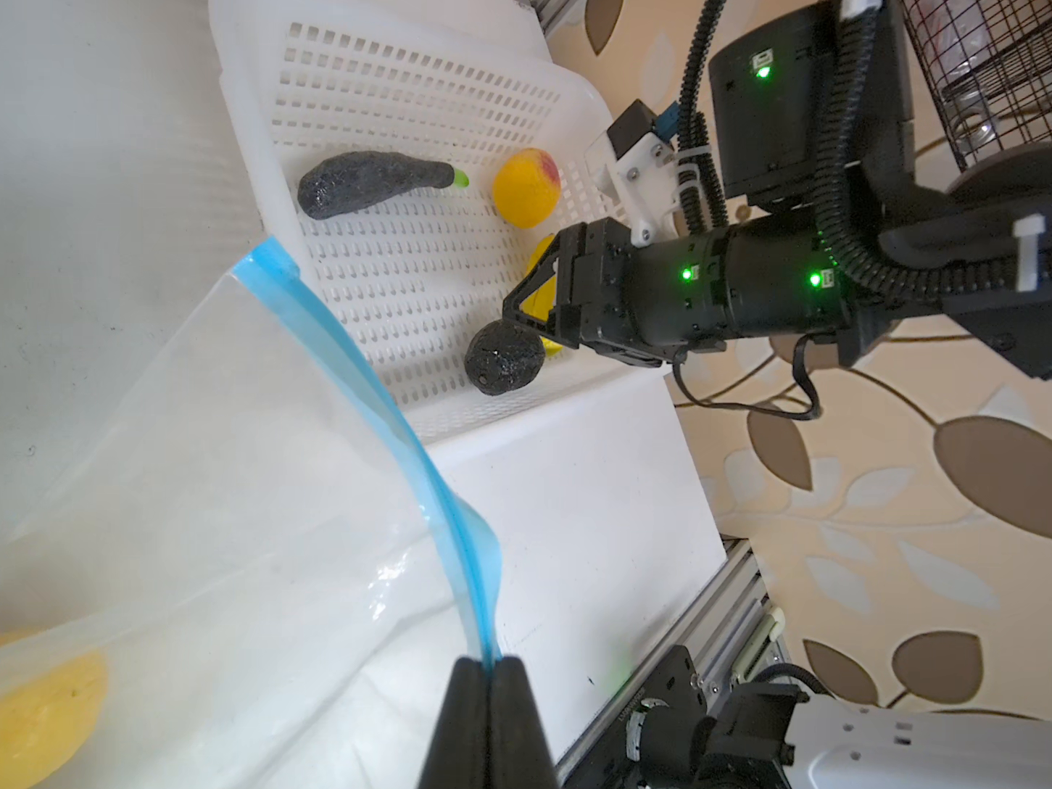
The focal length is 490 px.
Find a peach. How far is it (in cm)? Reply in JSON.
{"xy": [526, 186], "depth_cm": 44.0}
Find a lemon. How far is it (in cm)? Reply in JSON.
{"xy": [13, 735], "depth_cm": 17.9}
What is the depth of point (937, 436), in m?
0.489
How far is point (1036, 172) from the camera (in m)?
0.157
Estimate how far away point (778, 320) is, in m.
0.226
